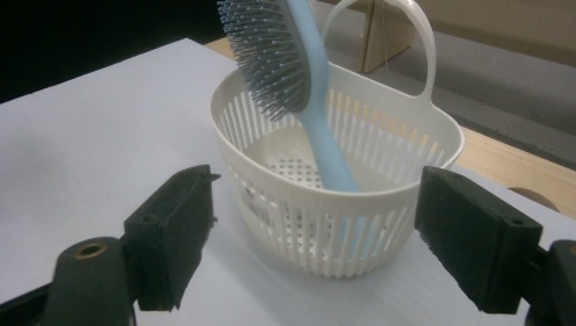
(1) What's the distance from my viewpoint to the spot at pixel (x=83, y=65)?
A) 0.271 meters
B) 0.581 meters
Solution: B) 0.581 meters
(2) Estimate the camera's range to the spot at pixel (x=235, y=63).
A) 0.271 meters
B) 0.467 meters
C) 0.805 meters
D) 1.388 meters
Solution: B) 0.467 meters
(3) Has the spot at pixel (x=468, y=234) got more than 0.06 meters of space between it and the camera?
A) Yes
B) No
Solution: A) Yes
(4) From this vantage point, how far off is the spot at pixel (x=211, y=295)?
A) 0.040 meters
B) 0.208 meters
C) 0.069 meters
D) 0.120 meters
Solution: B) 0.208 meters
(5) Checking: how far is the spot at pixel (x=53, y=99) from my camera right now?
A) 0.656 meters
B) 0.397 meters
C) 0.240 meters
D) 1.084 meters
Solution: B) 0.397 meters
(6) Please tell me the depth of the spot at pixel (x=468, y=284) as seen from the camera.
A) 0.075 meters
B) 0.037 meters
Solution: A) 0.075 meters
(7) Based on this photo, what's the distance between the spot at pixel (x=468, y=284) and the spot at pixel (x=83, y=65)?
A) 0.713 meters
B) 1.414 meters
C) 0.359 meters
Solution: A) 0.713 meters
